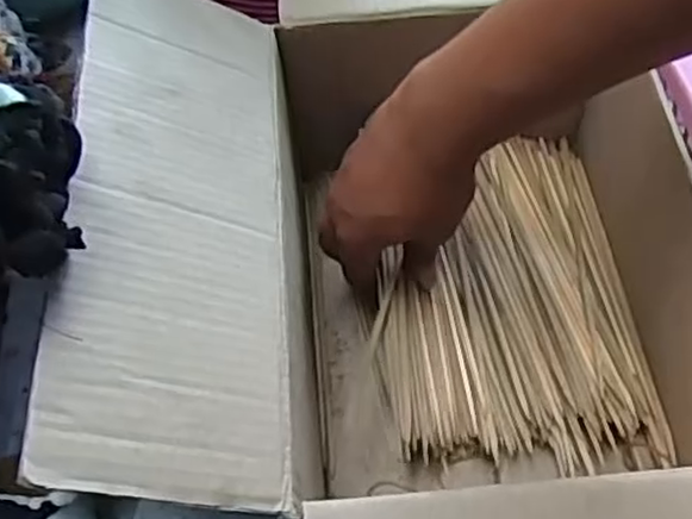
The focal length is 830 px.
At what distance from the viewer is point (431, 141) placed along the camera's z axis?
15.69 inches

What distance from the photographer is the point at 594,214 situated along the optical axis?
56.5cm

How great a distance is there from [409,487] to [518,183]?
0.703ft

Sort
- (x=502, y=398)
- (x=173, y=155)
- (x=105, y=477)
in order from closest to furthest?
(x=105, y=477)
(x=173, y=155)
(x=502, y=398)

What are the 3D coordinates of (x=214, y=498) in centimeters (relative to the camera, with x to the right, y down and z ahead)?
(-5.2, 9.4, 33.0)

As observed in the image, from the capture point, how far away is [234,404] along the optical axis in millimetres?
355

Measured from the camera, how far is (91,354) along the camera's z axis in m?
0.333

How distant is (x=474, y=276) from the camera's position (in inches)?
20.72

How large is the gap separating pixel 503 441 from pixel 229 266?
19.4cm

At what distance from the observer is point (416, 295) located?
0.503 m

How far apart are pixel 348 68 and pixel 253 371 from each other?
9.67 inches

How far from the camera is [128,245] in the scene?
0.367 meters

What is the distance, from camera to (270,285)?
15.72 inches

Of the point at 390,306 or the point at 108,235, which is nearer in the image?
the point at 108,235

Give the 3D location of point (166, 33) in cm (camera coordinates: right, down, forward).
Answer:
(-9.6, -12.1, 45.1)

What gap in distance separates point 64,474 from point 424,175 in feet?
0.701

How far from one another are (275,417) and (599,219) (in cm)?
30.3

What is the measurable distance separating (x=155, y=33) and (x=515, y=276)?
0.850ft

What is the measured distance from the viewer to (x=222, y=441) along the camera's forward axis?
34.4 cm

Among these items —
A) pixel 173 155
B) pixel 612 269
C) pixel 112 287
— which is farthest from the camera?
pixel 612 269

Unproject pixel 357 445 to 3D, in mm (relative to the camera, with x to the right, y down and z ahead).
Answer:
(7, 113, 501)

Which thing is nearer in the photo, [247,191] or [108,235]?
[108,235]

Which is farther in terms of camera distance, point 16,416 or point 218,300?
point 16,416
